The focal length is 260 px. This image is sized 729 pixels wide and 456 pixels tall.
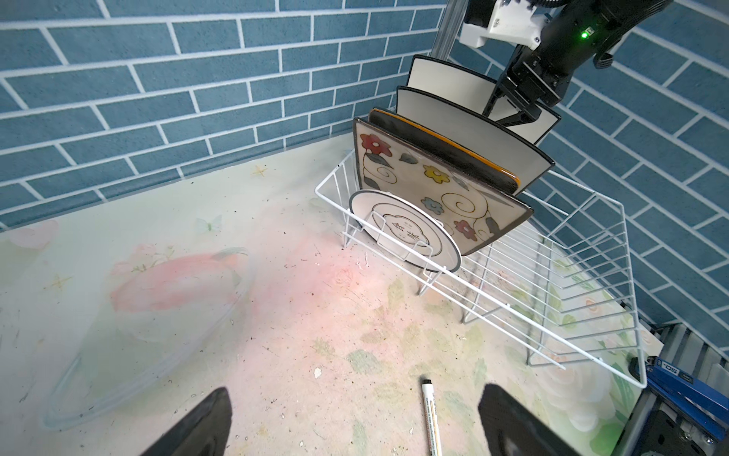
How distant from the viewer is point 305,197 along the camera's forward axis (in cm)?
49.7

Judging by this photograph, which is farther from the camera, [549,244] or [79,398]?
[549,244]

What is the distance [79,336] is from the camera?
321 millimetres

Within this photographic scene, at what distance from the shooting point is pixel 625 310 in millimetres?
508

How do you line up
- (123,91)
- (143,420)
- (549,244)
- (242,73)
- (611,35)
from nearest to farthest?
1. (611,35)
2. (143,420)
3. (123,91)
4. (242,73)
5. (549,244)

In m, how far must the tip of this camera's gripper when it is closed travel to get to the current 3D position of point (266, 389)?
0.28

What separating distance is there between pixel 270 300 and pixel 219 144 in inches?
12.36

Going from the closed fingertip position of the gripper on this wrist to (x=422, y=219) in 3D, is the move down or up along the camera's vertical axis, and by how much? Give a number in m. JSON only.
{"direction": "up", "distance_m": 0.085}

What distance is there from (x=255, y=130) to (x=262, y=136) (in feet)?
0.07

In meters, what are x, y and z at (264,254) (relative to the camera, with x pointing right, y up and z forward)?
(-0.148, -0.008, 0.422)

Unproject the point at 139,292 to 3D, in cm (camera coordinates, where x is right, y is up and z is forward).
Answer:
(-30.2, -5.6, 36.0)

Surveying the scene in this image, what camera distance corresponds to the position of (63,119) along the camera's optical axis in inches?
13.62

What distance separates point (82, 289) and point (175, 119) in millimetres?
271

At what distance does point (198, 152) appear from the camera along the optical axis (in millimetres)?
482

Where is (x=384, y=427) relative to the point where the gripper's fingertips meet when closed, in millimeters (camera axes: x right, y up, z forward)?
(39, -160, 230)

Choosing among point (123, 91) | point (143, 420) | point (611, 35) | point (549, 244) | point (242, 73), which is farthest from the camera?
point (549, 244)

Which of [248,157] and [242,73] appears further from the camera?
[248,157]

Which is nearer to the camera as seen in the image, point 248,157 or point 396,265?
point 396,265

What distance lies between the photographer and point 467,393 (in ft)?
1.19

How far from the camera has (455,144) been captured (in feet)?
0.94

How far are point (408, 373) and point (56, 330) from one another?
1.511 ft

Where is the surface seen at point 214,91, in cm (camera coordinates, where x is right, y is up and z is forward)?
(-23.3, 24.5, 42.6)

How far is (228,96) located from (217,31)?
8.8 cm

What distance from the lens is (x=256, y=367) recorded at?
0.34 metres

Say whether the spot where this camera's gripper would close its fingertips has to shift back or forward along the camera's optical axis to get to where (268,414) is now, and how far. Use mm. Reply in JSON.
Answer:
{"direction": "forward", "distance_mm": 218}

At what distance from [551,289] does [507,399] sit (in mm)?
519

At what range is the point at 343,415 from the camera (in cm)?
32.4
